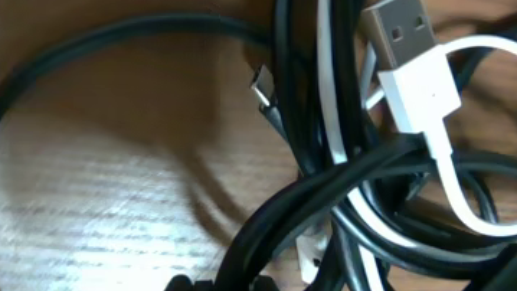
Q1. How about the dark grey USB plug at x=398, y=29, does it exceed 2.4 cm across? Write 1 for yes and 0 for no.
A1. 0

